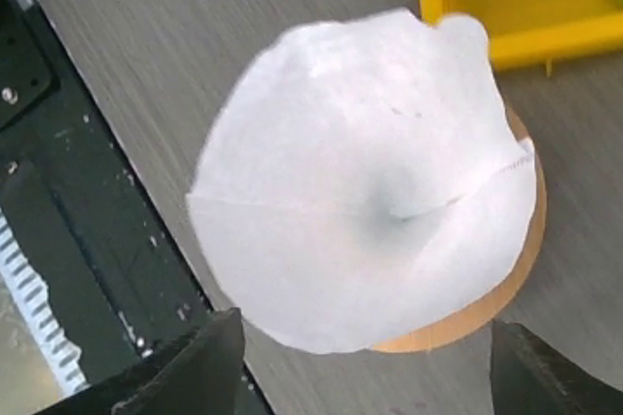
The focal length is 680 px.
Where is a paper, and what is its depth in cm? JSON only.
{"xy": [363, 191], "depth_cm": 27.6}
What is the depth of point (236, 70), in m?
0.46
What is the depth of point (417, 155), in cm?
25.9
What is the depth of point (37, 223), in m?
0.49
